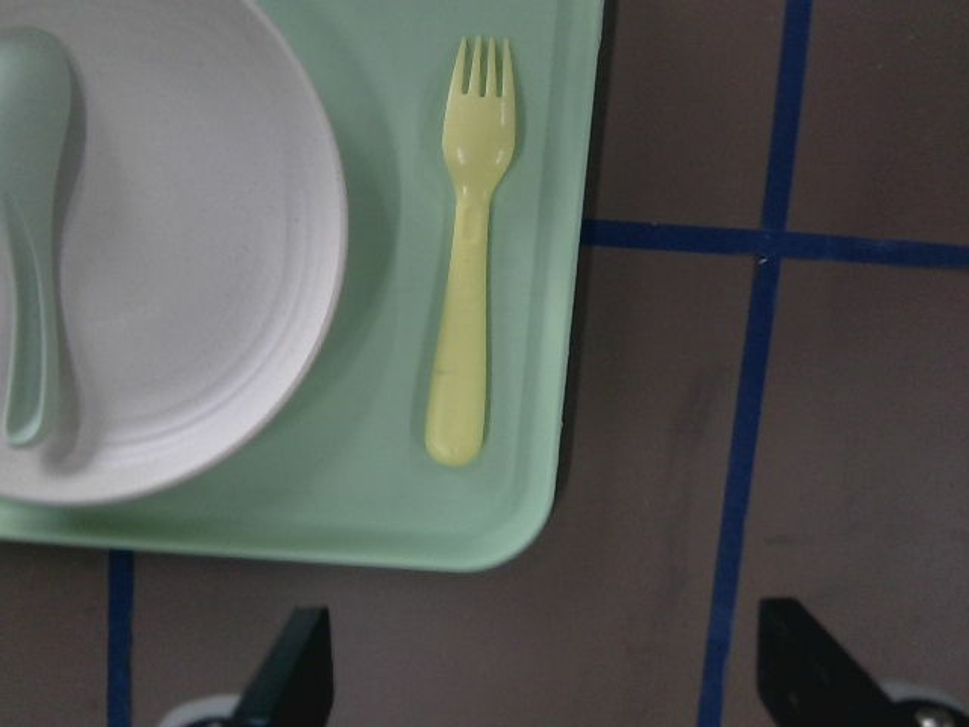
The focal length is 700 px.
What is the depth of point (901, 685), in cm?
28.8
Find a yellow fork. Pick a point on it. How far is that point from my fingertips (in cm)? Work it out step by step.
Where the fingertips would meet: at (539, 618), depth ≈ 16.0 cm
Yellow fork: at (479, 117), depth ≈ 25.4 cm
Ahead = object depth - fingertip depth = 25.4 - 16.0 = 9.4 cm
Right of the fingertips ≈ -1.5 cm
Down from the fingertips ≈ -14.7 cm
Total distance = √(ahead² + right² + down²) = √(9.4² + (-1.5)² + (-14.7)²) = 17.5 cm
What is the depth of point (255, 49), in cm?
24.3
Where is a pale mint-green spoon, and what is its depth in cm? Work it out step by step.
Location: (35, 67)
Edge pixels: (36, 31), (36, 441)
Apparent size = 441 - 31 = 410 px
Physical size ≈ 14.9 cm
Depth = focal length × physical size / apparent size = 700 × 14.9 / 410 = 25.4 cm
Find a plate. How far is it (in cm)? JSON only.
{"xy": [203, 203], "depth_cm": 26.1}
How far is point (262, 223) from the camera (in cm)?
25.9
